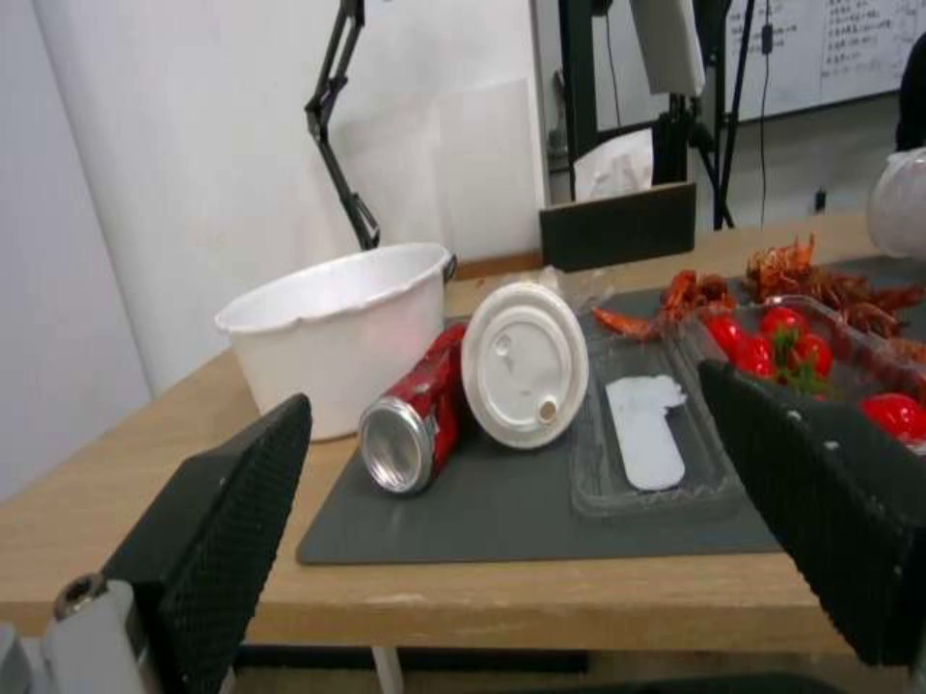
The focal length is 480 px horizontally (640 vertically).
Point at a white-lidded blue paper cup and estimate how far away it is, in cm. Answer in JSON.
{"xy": [523, 362], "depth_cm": 33.0}
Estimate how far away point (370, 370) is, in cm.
39.9
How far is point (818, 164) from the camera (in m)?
2.546
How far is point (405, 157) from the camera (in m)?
0.848
